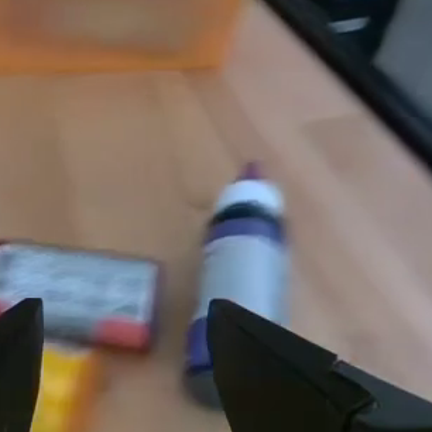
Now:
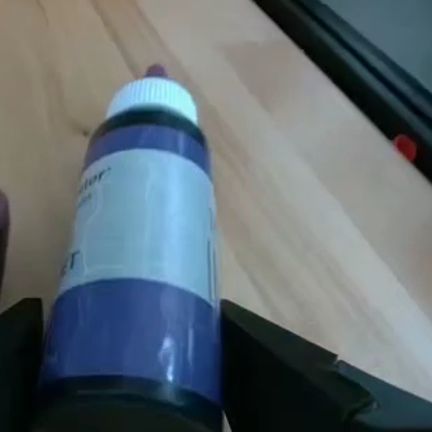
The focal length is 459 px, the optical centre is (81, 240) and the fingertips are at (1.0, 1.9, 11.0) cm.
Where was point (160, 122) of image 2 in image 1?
[250, 215]
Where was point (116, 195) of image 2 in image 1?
[221, 267]
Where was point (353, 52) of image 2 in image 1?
[421, 119]
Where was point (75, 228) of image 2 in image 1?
[199, 280]
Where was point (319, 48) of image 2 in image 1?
[393, 115]
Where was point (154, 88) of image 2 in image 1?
[249, 191]
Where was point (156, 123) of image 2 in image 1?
[247, 216]
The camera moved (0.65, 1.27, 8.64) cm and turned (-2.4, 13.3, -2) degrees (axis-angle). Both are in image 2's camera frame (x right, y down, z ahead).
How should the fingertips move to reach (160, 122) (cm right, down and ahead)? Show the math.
Same point in image 1: (250, 215)
Lens distortion: small
Corrected for the turn = (250, 215) rotated by (2.4, -13.3, 2) degrees = (138, 201)
Parallax in y = 201 - 122 = 79 px
Pixels from centre = 201 - 240 = -39 px
Depth = (focal length * move down - pixels from centre * move ahead) / parallax = (459 * 1.27 - (-39) * 8.64) / 79 = (582.93 - (-336.96)) / 79 = 919.89 / 79 = 11.6 cm
Right of the camera = (x - centre x) * depth / focal length = (160 - 81) * 11.6 / 459 = 2.0 cm
Down from the camera = (y - centre y) * depth / focal length = (122 - 240) * 11.6 / 459 = -3.0 cm
From the fingertips = (right, down, depth) - fingertips = (2.0, -3.0, 11.6) - (1.0, 1.9, 11.0) = (1.0, -4.9, 0.6) cm
Between the fingers? no
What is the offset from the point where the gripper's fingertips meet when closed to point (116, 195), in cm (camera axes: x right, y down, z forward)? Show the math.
Same point in image 1: (221, 267)
Lens distortion: small
Corrected for the turn = (221, 267) rotated by (2.4, -13.3, 2) degrees = (110, 250)
Parallax in y = 250 - 195 = 55 px
Pixels from centre = 250 - 240 = 10 px
Depth = (focal length * move down - pixels from centre * move ahead) / parallax = (459 * 1.27 - 10 * 8.64) / 55 = (582.93 - 86.4) / 55 = 496.53 / 55 = 9.0 cm
Right of the camera = (x - centre x) * depth / focal length = (116 - 81) * 9.0 / 459 = 0.7 cm
Down from the camera = (y - centre y) * depth / focal length = (195 - 240) * 9.0 / 459 = -0.9 cm
From the fingertips = (right, down, depth) - fingertips = (0.7, -0.9, 9.0) - (1.0, 1.9, 11.0) = (-0.3, -2.8, -2.0) cm
Between the fingers? no
